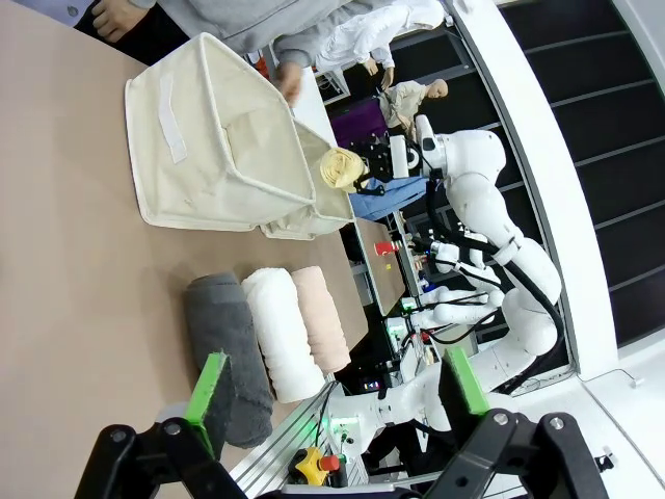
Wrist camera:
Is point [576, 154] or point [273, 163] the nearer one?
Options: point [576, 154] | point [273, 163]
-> point [273, 163]
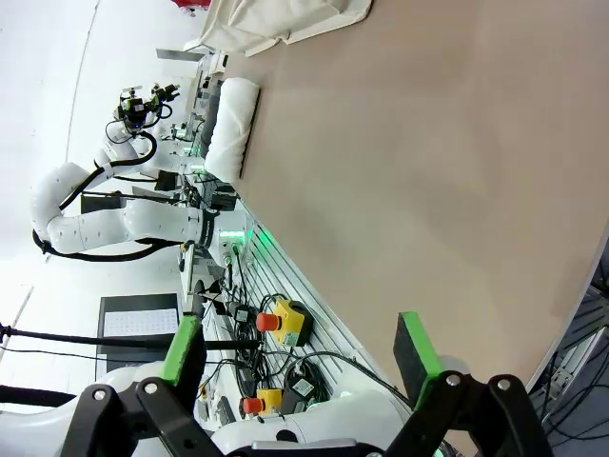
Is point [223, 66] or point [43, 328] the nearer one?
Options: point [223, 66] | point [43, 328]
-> point [223, 66]
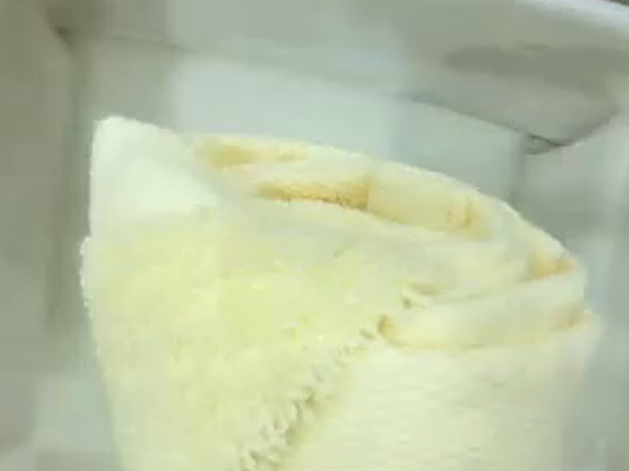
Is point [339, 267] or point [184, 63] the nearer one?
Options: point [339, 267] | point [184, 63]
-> point [339, 267]
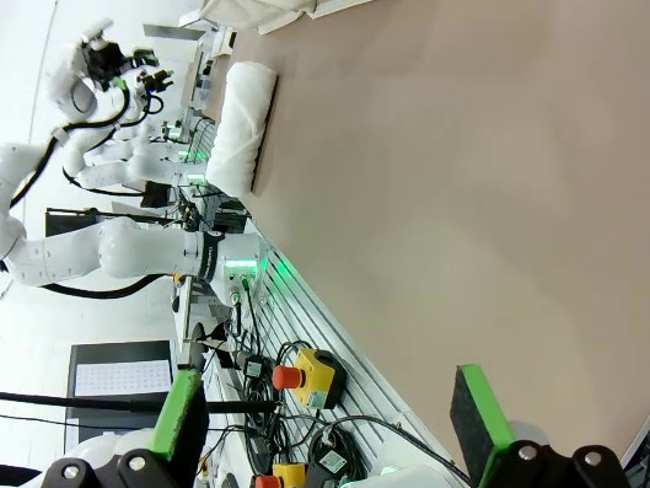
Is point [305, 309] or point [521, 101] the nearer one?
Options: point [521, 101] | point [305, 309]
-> point [521, 101]
